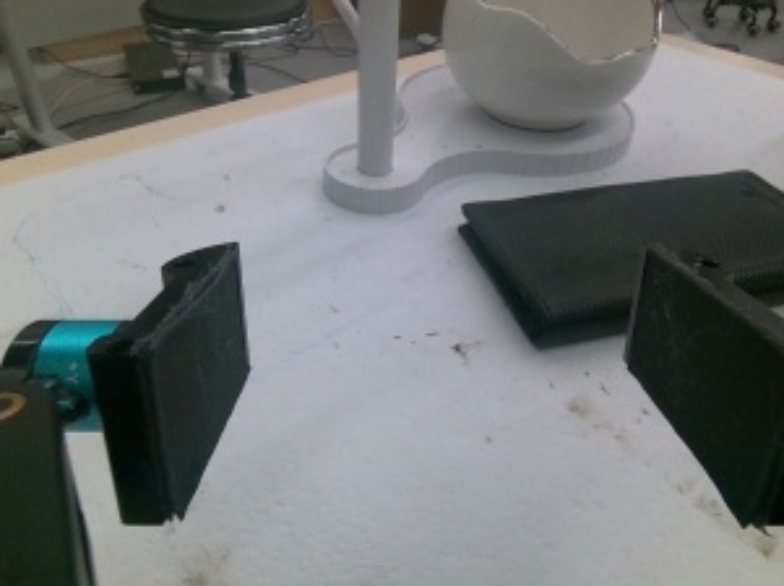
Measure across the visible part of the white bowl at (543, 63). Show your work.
True span ≈ 13.1 cm
Edges: (446, 45), (655, 45)
Apparent span = 655 - 446 = 209 px
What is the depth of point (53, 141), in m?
1.468
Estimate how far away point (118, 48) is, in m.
2.054
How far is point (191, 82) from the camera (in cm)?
190.3
